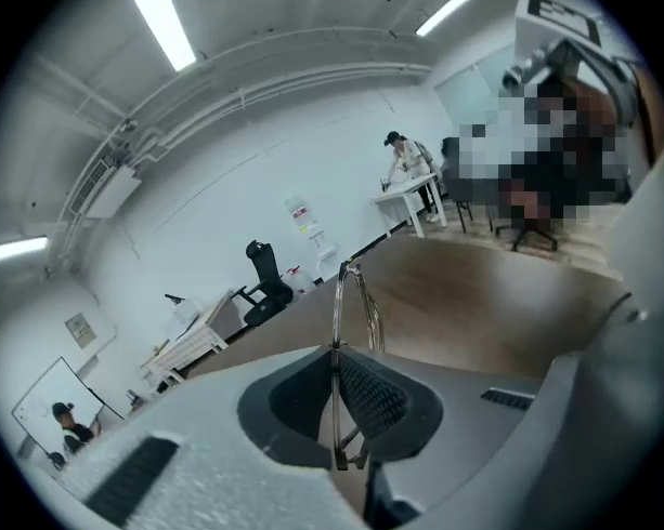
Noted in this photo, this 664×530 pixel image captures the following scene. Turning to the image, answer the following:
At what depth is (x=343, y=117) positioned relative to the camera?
205.6 centimetres

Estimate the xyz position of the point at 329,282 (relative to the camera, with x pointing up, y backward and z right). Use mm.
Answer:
(-70, -635, -9)

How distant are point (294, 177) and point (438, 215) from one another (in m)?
2.19

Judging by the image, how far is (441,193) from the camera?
2647 millimetres

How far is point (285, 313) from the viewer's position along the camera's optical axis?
0.60m

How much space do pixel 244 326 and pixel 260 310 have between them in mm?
956

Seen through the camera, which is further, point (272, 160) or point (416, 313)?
point (272, 160)

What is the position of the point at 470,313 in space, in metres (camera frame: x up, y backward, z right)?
(-0.087, -0.236, 0.249)

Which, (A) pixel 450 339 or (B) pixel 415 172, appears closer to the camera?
(A) pixel 450 339

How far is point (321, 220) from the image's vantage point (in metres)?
2.31

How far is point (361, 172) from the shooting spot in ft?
7.60

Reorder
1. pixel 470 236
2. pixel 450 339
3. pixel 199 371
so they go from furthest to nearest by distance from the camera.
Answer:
pixel 470 236 > pixel 199 371 > pixel 450 339

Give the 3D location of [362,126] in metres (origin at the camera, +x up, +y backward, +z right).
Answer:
(2.256, -2.155, 0.490)

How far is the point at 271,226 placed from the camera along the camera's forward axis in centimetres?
214.1

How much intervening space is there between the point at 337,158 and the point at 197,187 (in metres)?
2.05

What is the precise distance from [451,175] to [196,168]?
122.22 inches

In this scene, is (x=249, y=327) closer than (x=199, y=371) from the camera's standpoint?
No

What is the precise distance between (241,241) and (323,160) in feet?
5.40

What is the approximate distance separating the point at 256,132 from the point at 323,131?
0.97 m

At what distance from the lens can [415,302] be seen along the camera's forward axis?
1.102ft

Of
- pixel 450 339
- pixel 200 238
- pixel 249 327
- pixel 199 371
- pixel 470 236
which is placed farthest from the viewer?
pixel 249 327

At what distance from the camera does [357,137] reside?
218.4 centimetres

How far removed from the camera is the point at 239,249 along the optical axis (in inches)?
82.08
